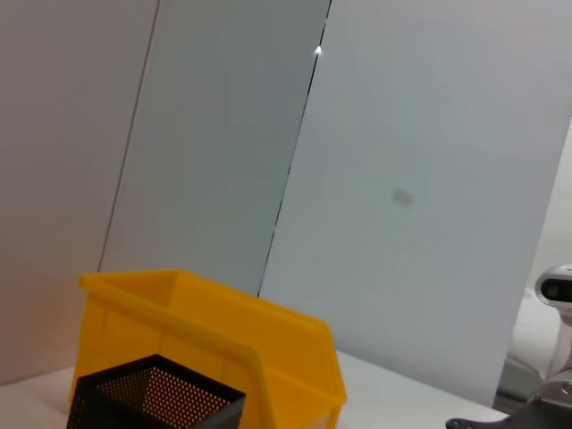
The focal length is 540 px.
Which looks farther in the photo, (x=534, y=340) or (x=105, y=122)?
(x=534, y=340)

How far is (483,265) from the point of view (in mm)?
818

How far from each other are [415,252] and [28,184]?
580mm

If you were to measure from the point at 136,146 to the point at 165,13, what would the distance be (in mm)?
140

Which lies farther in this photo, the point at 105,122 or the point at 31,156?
the point at 105,122

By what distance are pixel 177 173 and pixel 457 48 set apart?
1.597 feet

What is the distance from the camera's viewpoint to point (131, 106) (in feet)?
1.810

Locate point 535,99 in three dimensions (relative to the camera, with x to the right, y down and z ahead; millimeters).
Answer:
(373, -172, 803)

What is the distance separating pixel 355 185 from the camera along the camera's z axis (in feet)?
2.913

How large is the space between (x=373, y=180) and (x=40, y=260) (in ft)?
1.769

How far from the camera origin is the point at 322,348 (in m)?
0.504

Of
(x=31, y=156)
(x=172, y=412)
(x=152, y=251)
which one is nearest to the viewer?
(x=172, y=412)

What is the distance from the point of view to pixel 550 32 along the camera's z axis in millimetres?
800

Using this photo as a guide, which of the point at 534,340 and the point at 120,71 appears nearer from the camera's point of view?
the point at 120,71

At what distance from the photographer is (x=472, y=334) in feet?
2.688

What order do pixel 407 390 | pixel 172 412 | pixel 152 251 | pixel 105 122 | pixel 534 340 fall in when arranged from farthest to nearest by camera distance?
pixel 534 340 → pixel 407 390 → pixel 152 251 → pixel 105 122 → pixel 172 412

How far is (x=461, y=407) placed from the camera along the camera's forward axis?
0.745 meters

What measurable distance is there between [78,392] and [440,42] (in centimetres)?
75.7

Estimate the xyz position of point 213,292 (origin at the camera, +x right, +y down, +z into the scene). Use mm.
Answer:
(-68, 77, 556)

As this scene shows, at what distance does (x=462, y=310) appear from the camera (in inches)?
32.50

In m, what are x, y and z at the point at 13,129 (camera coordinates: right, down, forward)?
(-0.213, -0.071, 0.441)

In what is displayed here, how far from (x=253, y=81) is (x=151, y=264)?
0.293 meters

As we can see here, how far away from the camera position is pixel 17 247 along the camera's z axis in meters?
0.469
